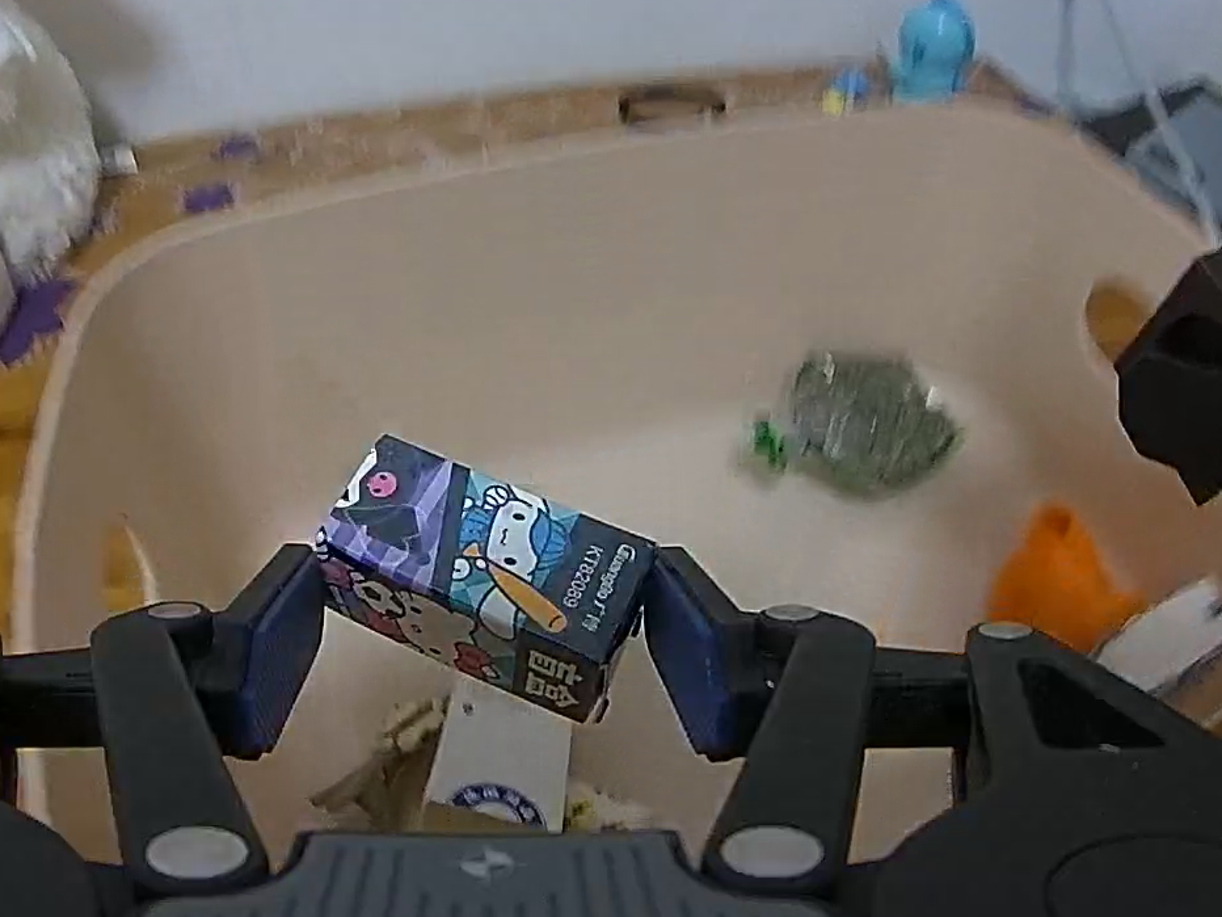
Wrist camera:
What is the true length of the small printed box seen at (x=518, y=592), not its size in pixels? Answer in a sentence.
At its longest, the small printed box seen at (x=518, y=592) measures roughly 4.7 cm.
Could you work out the distance between the small printed box seen at (x=518, y=592) and the blue figurine seen at (x=932, y=59)? Answer in a sentence.
Going straight from the small printed box seen at (x=518, y=592) to the blue figurine seen at (x=932, y=59) covers 48.9 cm.
Which is farther away in this picture, the small printed box seen at (x=518, y=592) or the beige plastic bin seen at (x=576, y=320)? Answer in a sentence.
Measured from the camera, the farther of the small printed box seen at (x=518, y=592) and the beige plastic bin seen at (x=576, y=320) is the beige plastic bin.
